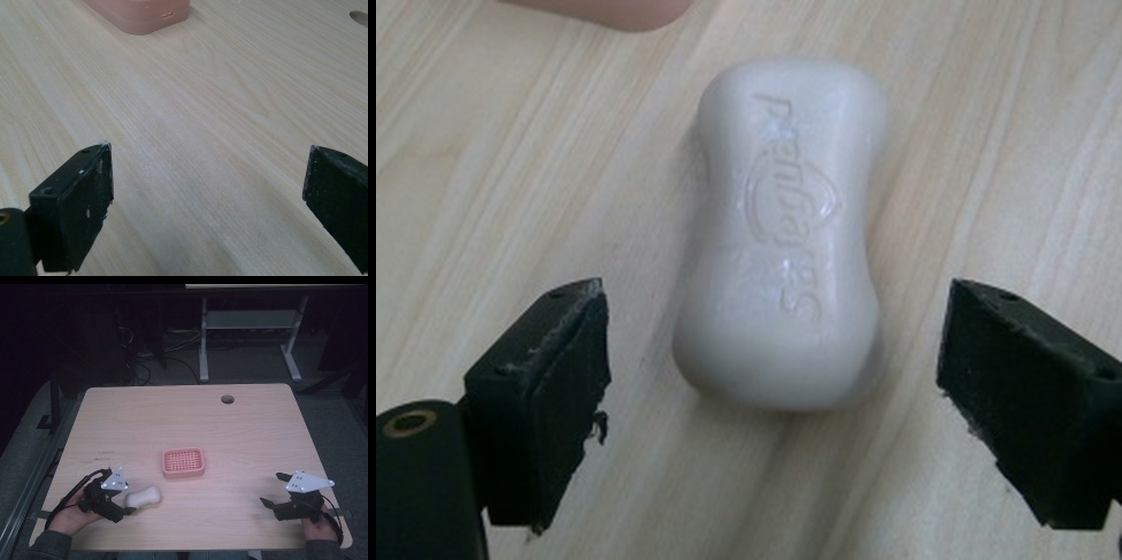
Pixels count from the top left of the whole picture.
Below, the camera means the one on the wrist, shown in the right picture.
<question>Calculate the distance from the soap bar seen at (780, 229) to the spot at pixel (430, 381). Measure in centimeters. Answer in JSON.</question>
<answer>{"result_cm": 11.2}</answer>
<question>Check the photo: how much farther is the spot at pixel (934, 451) than the spot at pixel (479, 386)? Measure in centimeters. Answer in JSON.</question>
<answer>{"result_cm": 6.8}</answer>
<question>Is the spot at pixel (442, 194) more remote from the camera than the soap bar seen at (780, 229)? Answer in JSON.</question>
<answer>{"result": true}</answer>
<question>How far from the camera would you say the spot at pixel (813, 505) is? Measure in centimeters. Answer in JSON.</question>
<answer>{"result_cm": 13.1}</answer>
<question>Under 5 cm from the camera, the spot at pixel (1102, 500)? Answer in JSON.</question>
<answer>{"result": false}</answer>
<question>Work out how far the spot at pixel (430, 381) is from the camera's viewpoint. Measure in centimeters. Answer in JSON.</question>
<answer>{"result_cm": 14.4}</answer>
<question>How far away from the viewer does the spot at pixel (757, 402) sit? Measure in centimeters. Answer in JSON.</question>
<answer>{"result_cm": 11.6}</answer>
